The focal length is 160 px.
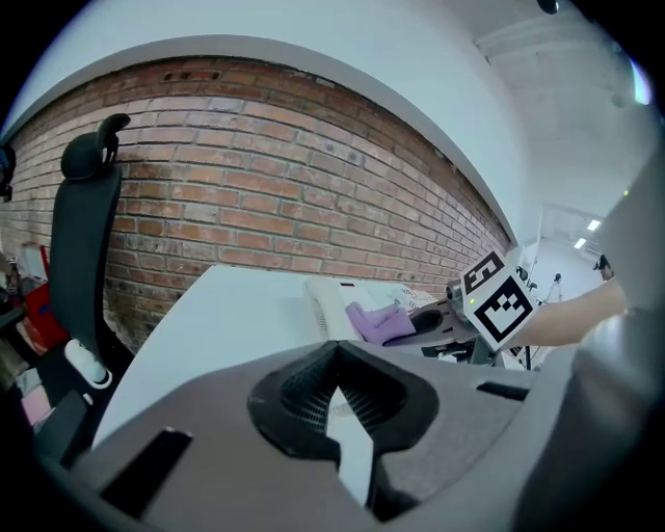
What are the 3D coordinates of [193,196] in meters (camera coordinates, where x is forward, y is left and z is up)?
(0.355, 0.421, 0.206)

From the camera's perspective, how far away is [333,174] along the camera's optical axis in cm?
48.7

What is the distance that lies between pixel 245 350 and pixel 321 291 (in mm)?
159

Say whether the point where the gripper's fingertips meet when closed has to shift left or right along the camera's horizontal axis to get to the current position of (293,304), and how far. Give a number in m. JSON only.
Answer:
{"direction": "left", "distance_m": 0.106}

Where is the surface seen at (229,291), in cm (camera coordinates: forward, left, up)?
(33.5, 25.3, -6.3)

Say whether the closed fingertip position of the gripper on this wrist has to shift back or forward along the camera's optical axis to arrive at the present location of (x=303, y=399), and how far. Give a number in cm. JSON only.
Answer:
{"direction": "back", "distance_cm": 4.6}

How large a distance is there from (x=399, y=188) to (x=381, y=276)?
1.306 feet

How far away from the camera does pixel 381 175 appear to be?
54.8cm

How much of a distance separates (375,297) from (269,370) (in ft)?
1.611

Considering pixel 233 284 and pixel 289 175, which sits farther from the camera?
pixel 289 175

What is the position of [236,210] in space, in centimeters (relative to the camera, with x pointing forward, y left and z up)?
(41.9, 29.7, 16.8)

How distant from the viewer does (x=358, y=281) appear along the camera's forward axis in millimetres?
647

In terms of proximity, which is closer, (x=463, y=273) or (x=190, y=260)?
(x=463, y=273)

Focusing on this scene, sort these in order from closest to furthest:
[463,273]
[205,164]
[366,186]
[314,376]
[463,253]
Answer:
1. [314,376]
2. [463,273]
3. [205,164]
4. [366,186]
5. [463,253]

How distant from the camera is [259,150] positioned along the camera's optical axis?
383mm

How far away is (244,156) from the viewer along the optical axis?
0.375 meters

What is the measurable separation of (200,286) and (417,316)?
0.462 metres

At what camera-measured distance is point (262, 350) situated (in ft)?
0.703

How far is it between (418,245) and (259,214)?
720mm

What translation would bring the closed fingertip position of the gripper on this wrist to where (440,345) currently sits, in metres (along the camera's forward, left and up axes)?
(0.045, -0.118, -0.042)

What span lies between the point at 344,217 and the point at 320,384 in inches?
21.00

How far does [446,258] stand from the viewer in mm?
870

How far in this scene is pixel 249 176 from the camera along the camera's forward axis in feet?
1.314

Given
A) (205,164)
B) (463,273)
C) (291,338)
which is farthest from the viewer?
(205,164)

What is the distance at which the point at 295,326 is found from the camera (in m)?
0.293

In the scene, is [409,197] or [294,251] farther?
[409,197]

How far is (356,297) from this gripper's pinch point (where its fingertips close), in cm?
22.9
